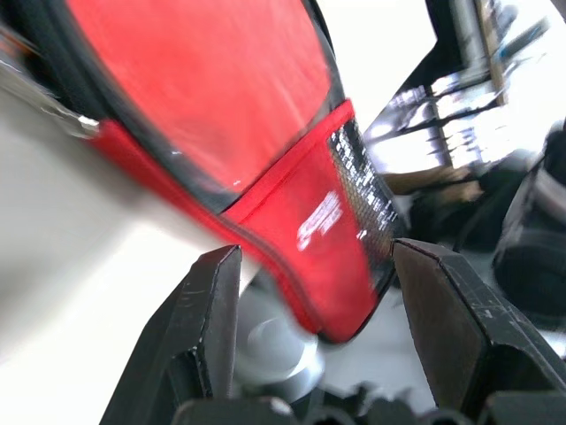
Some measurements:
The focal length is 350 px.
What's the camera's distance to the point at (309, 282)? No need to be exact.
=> Around 20 centimetres
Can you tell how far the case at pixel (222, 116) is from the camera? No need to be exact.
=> Around 17 centimetres
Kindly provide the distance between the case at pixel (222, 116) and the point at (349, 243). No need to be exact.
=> Around 12 centimetres
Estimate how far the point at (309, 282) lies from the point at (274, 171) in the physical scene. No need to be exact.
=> Around 7 centimetres
